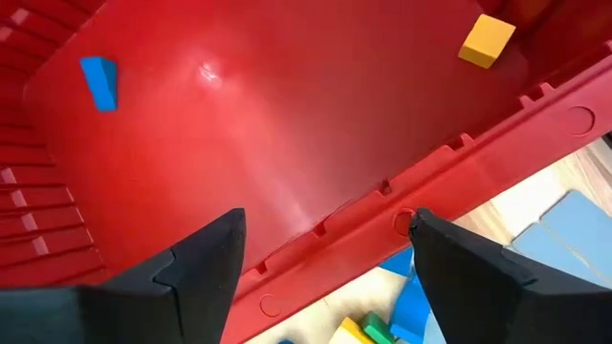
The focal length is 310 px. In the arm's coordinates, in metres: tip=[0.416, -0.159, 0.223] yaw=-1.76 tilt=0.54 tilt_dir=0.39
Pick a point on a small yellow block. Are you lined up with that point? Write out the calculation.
Small yellow block: at (491, 32)
Going straight down, the gripper lands at: (345, 220)
Error right in the image ~ 0.096 m
Error up in the image ~ 0.148 m
Image right, in the arm's axes = (cos(yaw), sin(yaw)) = (cos(-1.76), sin(-1.76)) = (-0.188, -0.982)
Image up, in the arm's axes = (-sin(yaw), cos(yaw)) = (0.982, -0.188)
Move = error right * image right + error up * image up = 0.096 * (-0.188, -0.982) + 0.148 * (0.982, -0.188) = (0.127, -0.122) m
Goal = tip + move = (0.416, -0.159) + (0.127, -0.122) = (0.543, -0.281) m
Distance to move = sqrt(0.127**2 + (-0.122)**2) = 0.176 m
Lined up (within 0.02 m)? 0.176 >= 0.02, so no
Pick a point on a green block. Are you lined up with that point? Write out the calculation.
Green block: at (375, 326)
Going straight down, the gripper lands at: (345, 220)
Error right in the image ~ -0.006 m (measured in the arm's xy plane; from this camera angle, the point appears right of the landing spot)
Error up in the image ~ -0.115 m
Image right, in the arm's axes = (cos(yaw), sin(yaw)) = (cos(-1.76), sin(-1.76)) = (-0.188, -0.982)
Image up, in the arm's axes = (-sin(yaw), cos(yaw)) = (0.982, -0.188)
Move = error right * image right + error up * image up = -0.006 * (-0.188, -0.982) + (-0.115) * (0.982, -0.188) = (-0.112, 0.028) m
Goal = tip + move = (0.416, -0.159) + (-0.112, 0.028) = (0.304, -0.131) m
Distance to move = sqrt((-0.112)**2 + 0.028**2) = 0.115 m
Lined up (within 0.02 m)? 0.115 >= 0.02, so no
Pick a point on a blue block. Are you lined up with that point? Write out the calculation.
Blue block: at (98, 67)
Going straight down, the gripper lands at: (345, 220)
Error right in the image ~ -0.333 m
Error up in the image ~ 0.166 m
Image right, in the arm's axes = (cos(yaw), sin(yaw)) = (cos(-1.76), sin(-1.76)) = (-0.188, -0.982)
Image up, in the arm's axes = (-sin(yaw), cos(yaw)) = (0.982, -0.188)
Move = error right * image right + error up * image up = -0.333 * (-0.188, -0.982) + 0.166 * (0.982, -0.188) = (0.226, 0.296) m
Goal = tip + move = (0.416, -0.159) + (0.226, 0.296) = (0.642, 0.137) m
Distance to move = sqrt(0.226**2 + 0.296**2) = 0.372 m
Lined up (within 0.02 m)? 0.372 >= 0.02, so no
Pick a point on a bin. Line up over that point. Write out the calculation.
Bin: at (309, 115)
Going straight down, the gripper lands at: (345, 220)
Error right in the image ~ -0.072 m
Error up in the image ~ 0.095 m
Image right, in the arm's axes = (cos(yaw), sin(yaw)) = (cos(-1.76), sin(-1.76)) = (-0.188, -0.982)
Image up, in the arm's axes = (-sin(yaw), cos(yaw)) = (0.982, -0.188)
Move = error right * image right + error up * image up = -0.072 * (-0.188, -0.982) + 0.095 * (0.982, -0.188) = (0.107, 0.053) m
Goal = tip + move = (0.416, -0.159) + (0.107, 0.053) = (0.523, -0.106) m
Distance to move = sqrt(0.107**2 + 0.053**2) = 0.119 m
Lined up already (within 0.02 m)? 0.119 >= 0.02, so no
